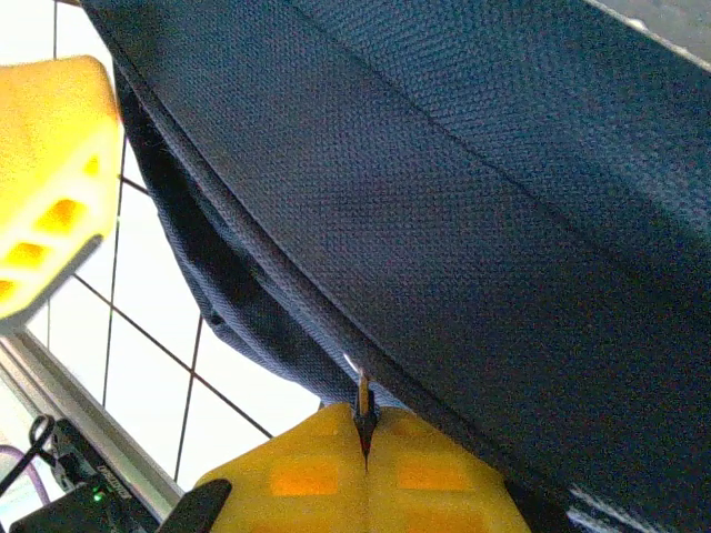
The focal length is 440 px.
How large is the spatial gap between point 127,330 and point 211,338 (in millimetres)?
99

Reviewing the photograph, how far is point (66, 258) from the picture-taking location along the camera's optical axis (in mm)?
104

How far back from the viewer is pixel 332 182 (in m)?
0.090

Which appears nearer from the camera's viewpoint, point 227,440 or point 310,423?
point 310,423

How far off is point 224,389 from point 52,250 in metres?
0.190

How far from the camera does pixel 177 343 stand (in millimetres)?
293

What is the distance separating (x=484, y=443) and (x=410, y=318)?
0.024 m

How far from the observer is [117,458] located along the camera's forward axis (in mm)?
374

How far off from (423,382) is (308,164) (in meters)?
0.050

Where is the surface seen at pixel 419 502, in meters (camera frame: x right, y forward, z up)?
(0.009, 0.058, -0.031)

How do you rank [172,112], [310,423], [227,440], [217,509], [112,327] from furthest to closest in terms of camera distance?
[112,327] → [227,440] → [172,112] → [310,423] → [217,509]

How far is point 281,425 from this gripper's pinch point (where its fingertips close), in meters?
0.170

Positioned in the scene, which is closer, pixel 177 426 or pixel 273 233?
pixel 273 233

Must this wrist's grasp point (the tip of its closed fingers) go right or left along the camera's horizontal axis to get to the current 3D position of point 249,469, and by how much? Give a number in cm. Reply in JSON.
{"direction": "left", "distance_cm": 1.8}

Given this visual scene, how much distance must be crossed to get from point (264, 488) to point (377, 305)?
0.036 meters

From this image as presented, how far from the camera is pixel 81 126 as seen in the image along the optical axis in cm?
8.5

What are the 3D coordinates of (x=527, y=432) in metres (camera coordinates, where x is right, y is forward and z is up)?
(0.028, 0.072, -0.027)

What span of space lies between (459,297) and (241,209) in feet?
0.166

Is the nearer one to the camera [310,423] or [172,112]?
[310,423]

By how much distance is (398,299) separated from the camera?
0.269 ft

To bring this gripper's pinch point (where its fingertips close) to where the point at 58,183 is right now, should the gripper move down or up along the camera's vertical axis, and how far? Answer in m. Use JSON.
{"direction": "up", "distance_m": 0.052}

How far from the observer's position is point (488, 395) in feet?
0.244

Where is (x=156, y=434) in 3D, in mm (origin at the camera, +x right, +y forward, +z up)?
(-150, 328, -123)

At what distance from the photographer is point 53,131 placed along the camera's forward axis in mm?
85

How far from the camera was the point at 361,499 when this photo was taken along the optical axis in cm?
6.0

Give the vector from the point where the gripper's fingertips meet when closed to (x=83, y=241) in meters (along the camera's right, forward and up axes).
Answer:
(-0.068, 0.012, 0.042)

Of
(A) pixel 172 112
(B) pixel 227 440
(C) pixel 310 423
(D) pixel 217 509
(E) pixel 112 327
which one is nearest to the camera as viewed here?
(D) pixel 217 509
